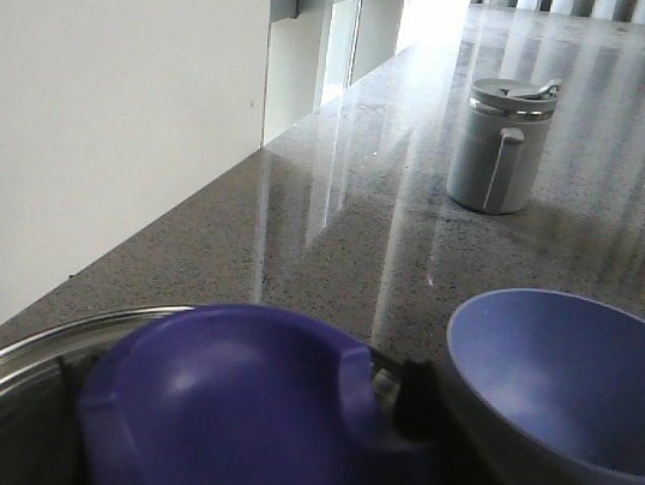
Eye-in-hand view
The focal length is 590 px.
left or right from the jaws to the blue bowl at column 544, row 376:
right
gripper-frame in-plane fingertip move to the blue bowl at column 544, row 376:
0.186 meters right, 0.152 meters down
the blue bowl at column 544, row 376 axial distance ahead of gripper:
0.228 meters
